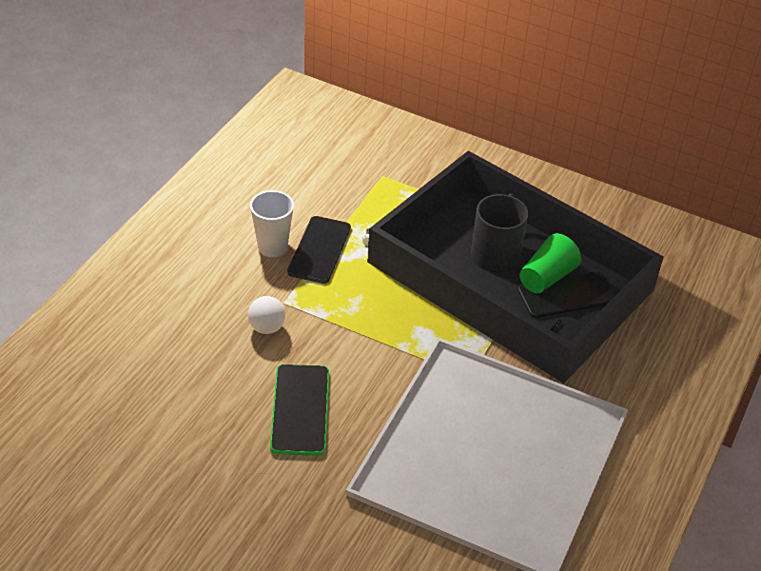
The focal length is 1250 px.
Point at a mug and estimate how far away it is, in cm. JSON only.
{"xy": [497, 241], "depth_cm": 195.8}
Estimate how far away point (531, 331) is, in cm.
183.7
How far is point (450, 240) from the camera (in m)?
2.054
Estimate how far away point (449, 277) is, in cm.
189.4
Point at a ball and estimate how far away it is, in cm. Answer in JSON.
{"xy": [266, 315], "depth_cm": 185.7}
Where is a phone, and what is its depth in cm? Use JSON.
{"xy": [300, 410], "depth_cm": 178.6}
